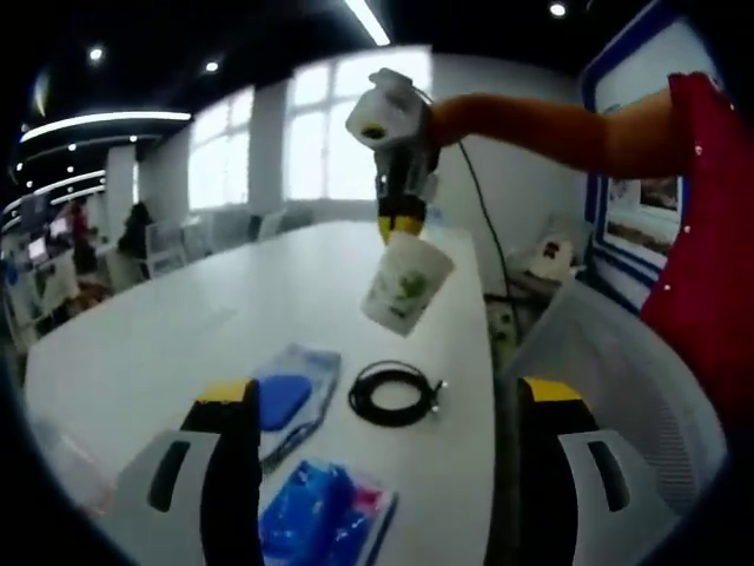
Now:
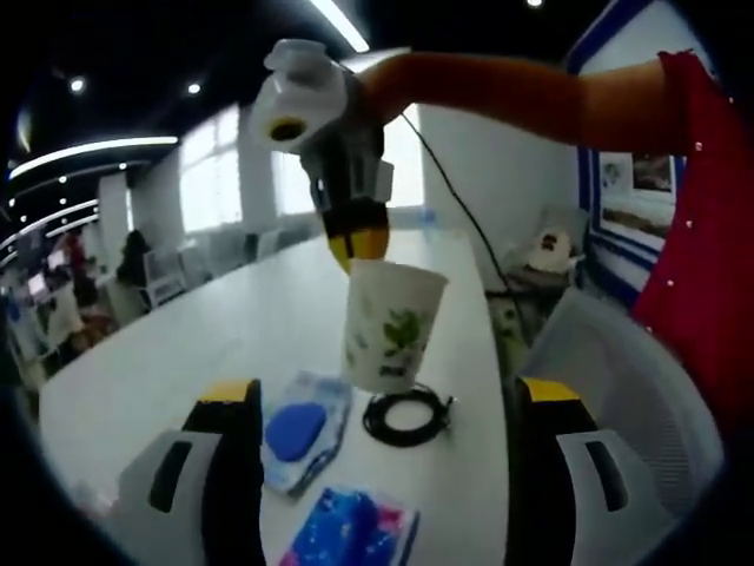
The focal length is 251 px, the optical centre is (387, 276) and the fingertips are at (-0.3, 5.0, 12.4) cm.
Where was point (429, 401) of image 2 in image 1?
[418, 384]
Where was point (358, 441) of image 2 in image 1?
[342, 417]
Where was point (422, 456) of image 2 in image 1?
[406, 437]
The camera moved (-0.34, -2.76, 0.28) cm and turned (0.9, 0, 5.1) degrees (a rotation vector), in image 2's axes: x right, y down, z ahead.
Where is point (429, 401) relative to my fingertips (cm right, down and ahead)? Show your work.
Same point in image 1: (418, 384)
Lens distortion: too large to triangulate
Depth: about 33.1 cm
Right of the camera: about 6.2 cm
Down from the camera: about 18.2 cm
Offset = (right, down, depth) - fingertips = (6.2, 18.2, 33.1) - (-0.3, 5.0, 12.4) = (6.5, 13.2, 20.7) cm
Is that point where the fingertips would close? no
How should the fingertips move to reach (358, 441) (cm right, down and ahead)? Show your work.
Same point in image 1: (342, 417)
Lens distortion: too large to triangulate
Depth: about 27.9 cm
Right of the camera: about -3.8 cm
Down from the camera: about 21.8 cm
Offset = (right, down, depth) - fingertips = (-3.8, 21.8, 27.9) - (-0.3, 5.0, 12.4) = (-3.5, 16.8, 15.5) cm
Is that point where the fingertips would close? no
